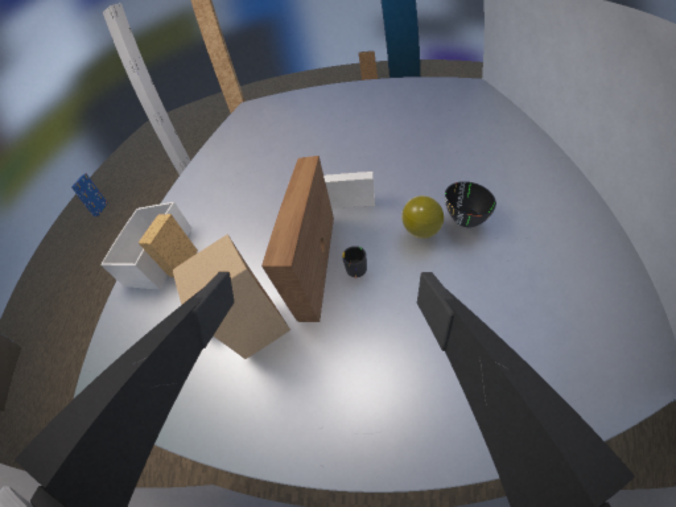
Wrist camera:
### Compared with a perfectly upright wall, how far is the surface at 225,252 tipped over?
90 degrees

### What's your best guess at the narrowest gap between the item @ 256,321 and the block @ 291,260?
1.3 centimetres

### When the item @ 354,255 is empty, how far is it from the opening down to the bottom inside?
2.8 centimetres

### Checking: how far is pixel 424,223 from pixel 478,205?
14.2 centimetres

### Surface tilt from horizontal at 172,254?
90 degrees

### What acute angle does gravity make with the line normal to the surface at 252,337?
90 degrees

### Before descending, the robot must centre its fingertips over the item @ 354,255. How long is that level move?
17.4 centimetres

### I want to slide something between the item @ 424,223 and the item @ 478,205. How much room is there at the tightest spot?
1.3 centimetres

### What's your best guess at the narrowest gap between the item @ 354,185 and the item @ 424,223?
6.9 centimetres

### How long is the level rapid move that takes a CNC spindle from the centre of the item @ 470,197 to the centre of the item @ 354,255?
21.5 centimetres

